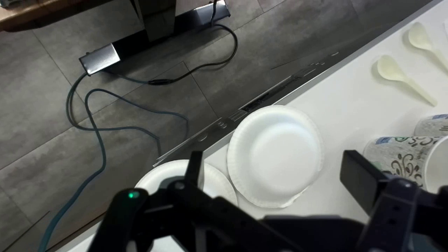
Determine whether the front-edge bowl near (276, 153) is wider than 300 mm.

No

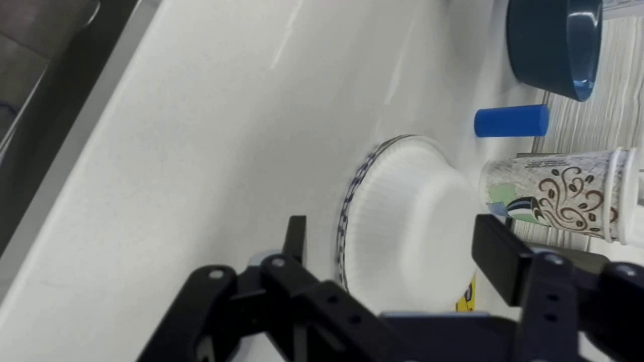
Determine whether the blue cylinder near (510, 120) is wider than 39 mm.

No

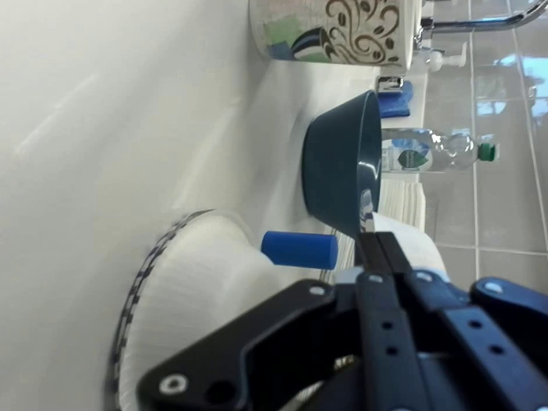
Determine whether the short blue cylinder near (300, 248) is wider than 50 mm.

No

